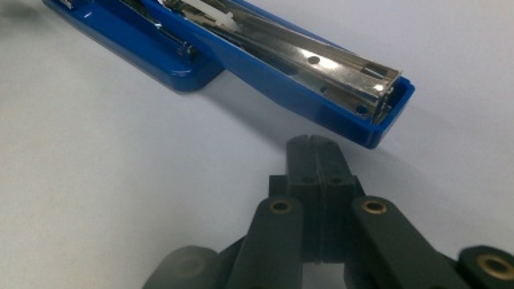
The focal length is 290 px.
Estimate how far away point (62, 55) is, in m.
0.150
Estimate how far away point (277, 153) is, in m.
0.120
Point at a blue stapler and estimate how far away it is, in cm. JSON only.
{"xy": [190, 32], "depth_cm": 11.6}
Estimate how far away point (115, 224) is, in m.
0.105
